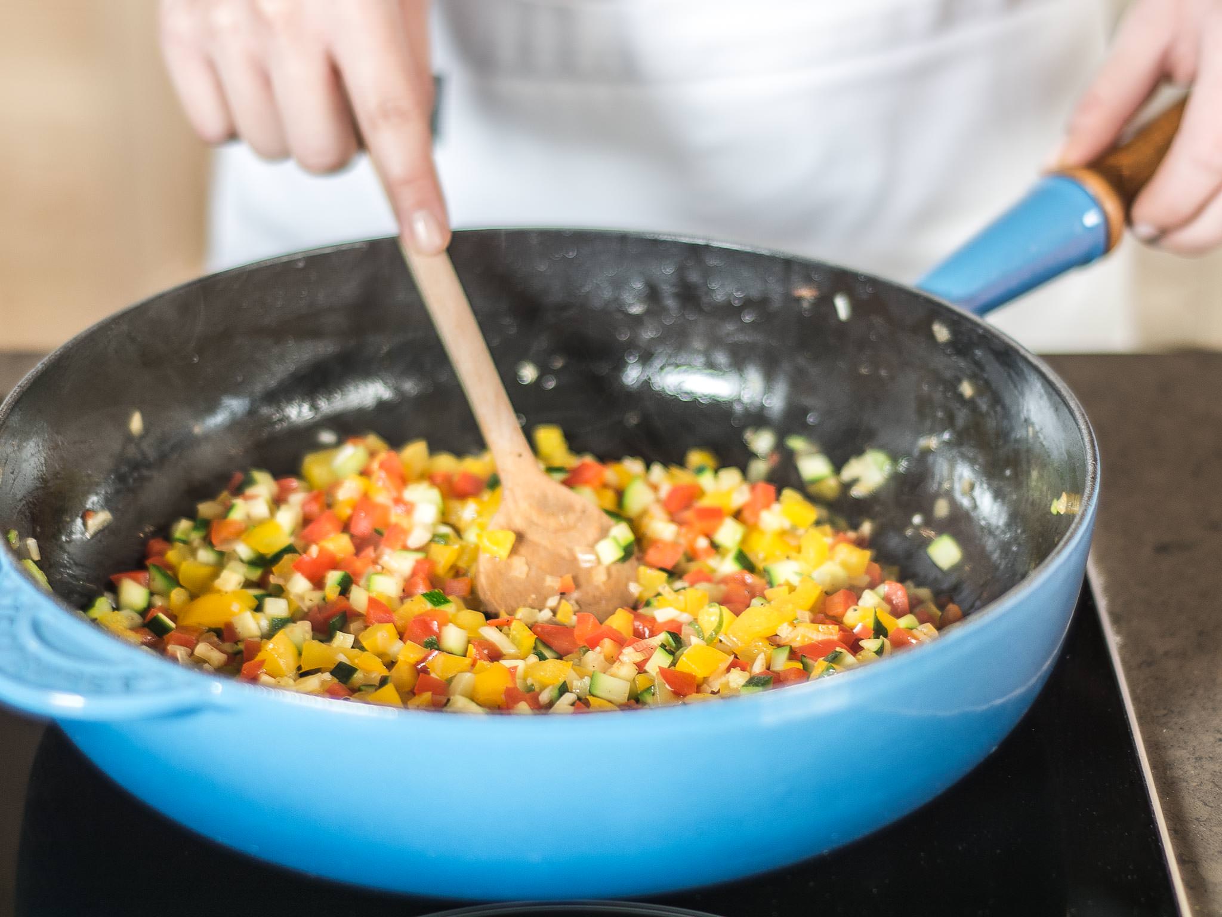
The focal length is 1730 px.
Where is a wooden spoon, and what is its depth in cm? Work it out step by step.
Pixel: (524, 485)
Opposite edges: (407, 249), (598, 617)
Size in pixels = √((598 − 407)² + (617 − 249)²) = 415 px
True size ≈ 14.0 cm
Distance = focal length × true size ÷ size in pixels = 1730 × 14.0 ÷ 415 = 58.4 cm
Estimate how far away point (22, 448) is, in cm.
53.2
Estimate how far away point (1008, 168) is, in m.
0.81
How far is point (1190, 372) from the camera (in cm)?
71.5
